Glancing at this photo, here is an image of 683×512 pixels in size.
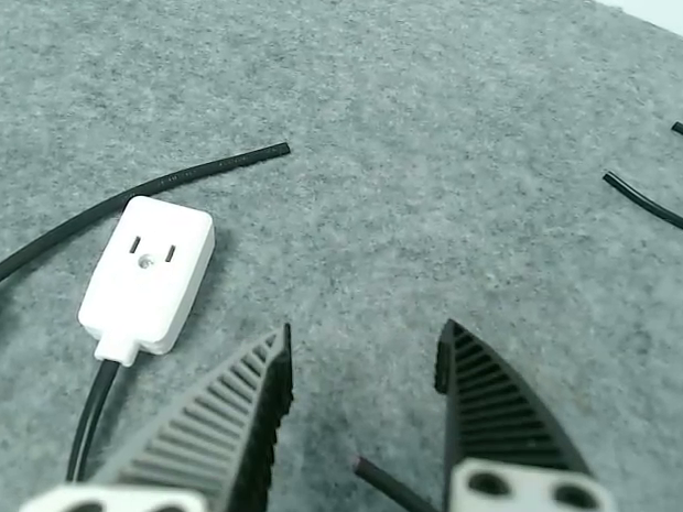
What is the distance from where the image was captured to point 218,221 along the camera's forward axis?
0.640 ft

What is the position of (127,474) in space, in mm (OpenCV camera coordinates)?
(-34, 34, 79)

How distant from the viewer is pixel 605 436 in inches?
7.00

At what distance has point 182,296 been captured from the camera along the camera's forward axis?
15.9 centimetres

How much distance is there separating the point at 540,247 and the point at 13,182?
214 mm

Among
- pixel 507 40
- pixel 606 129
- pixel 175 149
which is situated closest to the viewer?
pixel 175 149

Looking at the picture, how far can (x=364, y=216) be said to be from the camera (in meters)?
0.208

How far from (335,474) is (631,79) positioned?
0.925 feet

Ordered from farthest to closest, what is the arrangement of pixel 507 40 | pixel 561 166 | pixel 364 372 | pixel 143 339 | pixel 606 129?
pixel 507 40 > pixel 606 129 > pixel 561 166 > pixel 364 372 > pixel 143 339

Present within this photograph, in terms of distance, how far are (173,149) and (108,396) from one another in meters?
0.104

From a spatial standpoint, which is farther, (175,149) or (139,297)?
(175,149)

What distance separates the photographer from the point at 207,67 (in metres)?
0.237

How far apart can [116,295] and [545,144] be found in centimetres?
21.0

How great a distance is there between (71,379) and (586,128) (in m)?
0.263

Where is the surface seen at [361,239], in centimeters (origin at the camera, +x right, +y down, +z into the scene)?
(0.8, -0.7, 20.2)

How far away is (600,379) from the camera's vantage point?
0.189m

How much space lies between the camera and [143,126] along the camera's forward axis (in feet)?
0.698

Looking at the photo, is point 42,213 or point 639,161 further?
point 639,161

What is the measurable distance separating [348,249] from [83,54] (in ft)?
0.504

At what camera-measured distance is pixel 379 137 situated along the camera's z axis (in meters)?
0.233

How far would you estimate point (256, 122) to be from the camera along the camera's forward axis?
225mm

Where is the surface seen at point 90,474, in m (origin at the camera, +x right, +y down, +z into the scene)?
(-0.073, 0.063, 0.145)

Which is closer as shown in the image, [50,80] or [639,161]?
[50,80]
